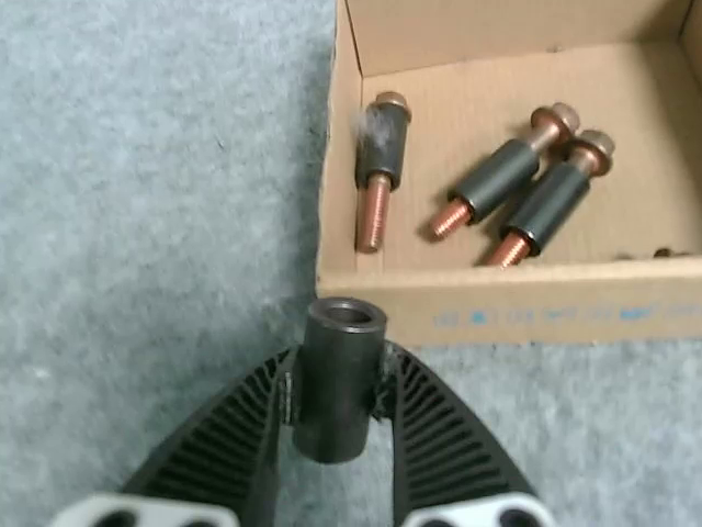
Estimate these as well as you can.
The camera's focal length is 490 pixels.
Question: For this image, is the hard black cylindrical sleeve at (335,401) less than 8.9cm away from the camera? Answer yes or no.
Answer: No

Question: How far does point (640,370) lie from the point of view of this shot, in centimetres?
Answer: 15.9cm

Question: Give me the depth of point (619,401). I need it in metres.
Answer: 0.155m

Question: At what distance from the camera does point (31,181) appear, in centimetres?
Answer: 25.1cm

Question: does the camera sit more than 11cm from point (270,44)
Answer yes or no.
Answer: Yes

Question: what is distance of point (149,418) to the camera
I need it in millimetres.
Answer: 178mm

